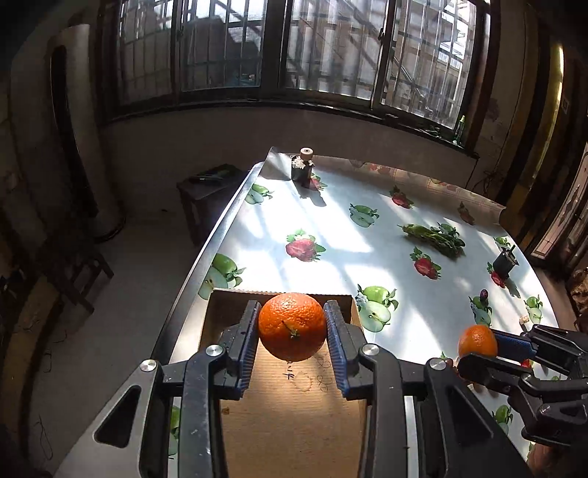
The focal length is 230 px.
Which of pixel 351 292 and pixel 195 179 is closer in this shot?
pixel 351 292

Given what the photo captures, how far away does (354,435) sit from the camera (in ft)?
0.658

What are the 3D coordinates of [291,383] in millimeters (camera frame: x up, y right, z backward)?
(-171, -2, -249)

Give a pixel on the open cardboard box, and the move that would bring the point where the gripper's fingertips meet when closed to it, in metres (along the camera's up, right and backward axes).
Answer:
(294, 416), offset (-0.168, 0.002, -0.087)

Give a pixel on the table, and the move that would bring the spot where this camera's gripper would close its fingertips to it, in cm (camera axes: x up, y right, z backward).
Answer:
(331, 228), offset (7.5, 8.1, -34.6)

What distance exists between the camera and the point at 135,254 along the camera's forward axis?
4.247ft

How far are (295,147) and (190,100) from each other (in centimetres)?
77.0

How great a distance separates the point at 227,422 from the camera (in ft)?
0.663

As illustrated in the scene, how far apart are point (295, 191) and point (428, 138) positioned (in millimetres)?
1026

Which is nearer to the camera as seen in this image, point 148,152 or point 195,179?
point 195,179

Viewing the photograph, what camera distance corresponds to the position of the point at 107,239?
1.347 metres

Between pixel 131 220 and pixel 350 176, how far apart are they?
5.804ft

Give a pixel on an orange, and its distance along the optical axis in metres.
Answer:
[292,326], 0.094 metres

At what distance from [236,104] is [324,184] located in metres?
0.855

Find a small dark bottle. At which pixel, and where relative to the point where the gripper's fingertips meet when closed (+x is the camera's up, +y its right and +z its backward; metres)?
[303, 167], offset (0.245, 0.028, -0.440)

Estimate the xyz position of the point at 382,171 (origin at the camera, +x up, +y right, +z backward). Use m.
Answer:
(0.229, 0.269, -0.620)

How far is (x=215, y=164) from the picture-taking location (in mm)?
1310

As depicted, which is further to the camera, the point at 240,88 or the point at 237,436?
the point at 240,88

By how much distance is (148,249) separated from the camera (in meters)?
1.344

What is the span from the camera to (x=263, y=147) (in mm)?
1222

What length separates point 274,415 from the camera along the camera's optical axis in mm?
216
